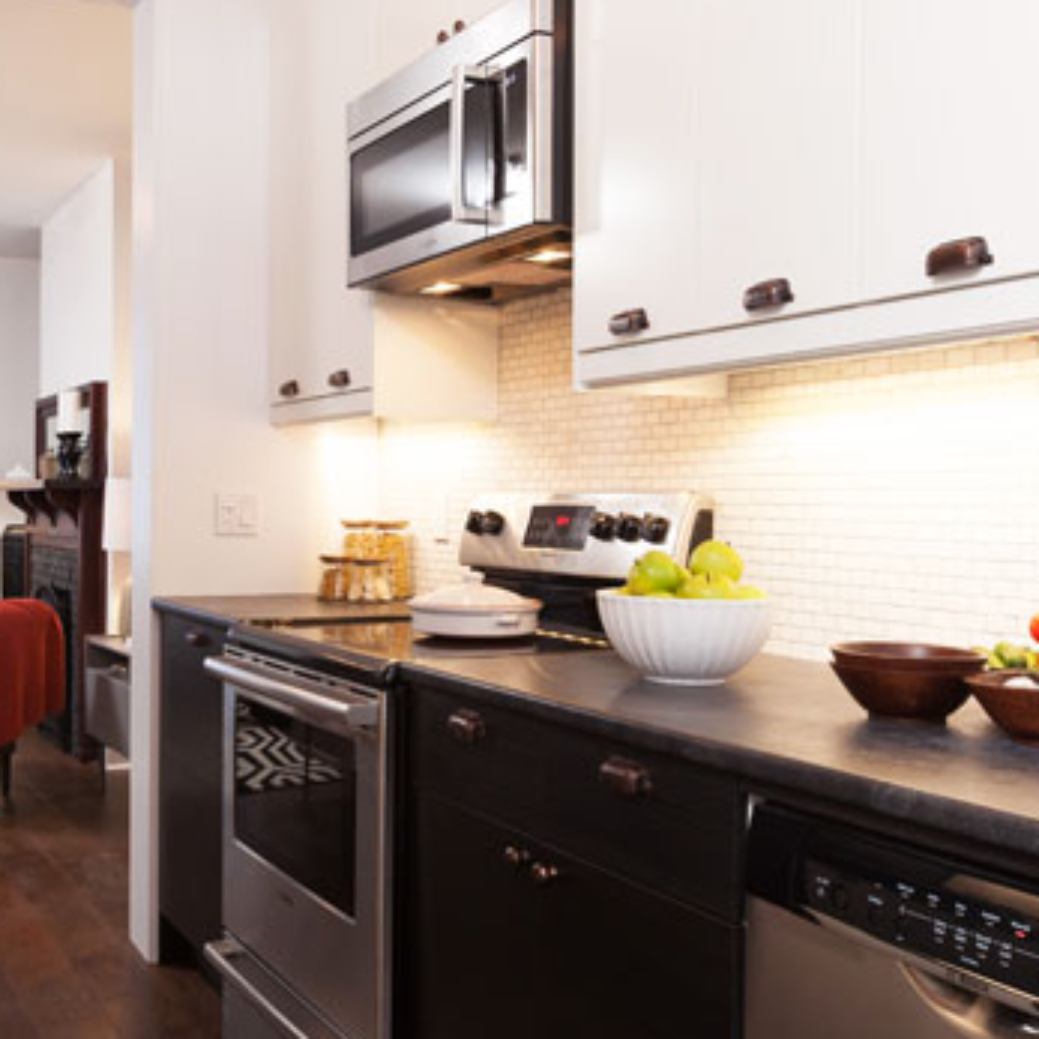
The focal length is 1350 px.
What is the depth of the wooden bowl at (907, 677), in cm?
159.6
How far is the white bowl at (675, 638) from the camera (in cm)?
189.9
